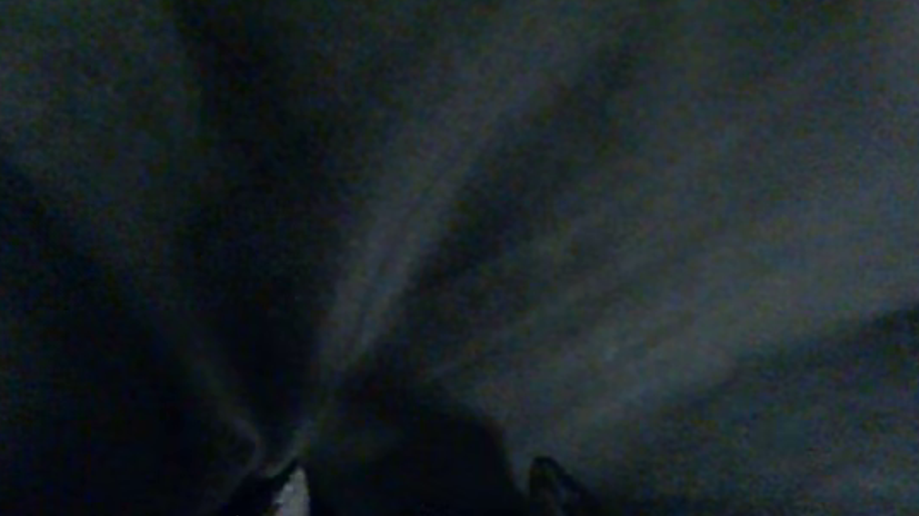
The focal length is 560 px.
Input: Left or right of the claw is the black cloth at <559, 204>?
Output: Right
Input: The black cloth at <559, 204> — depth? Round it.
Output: 11cm
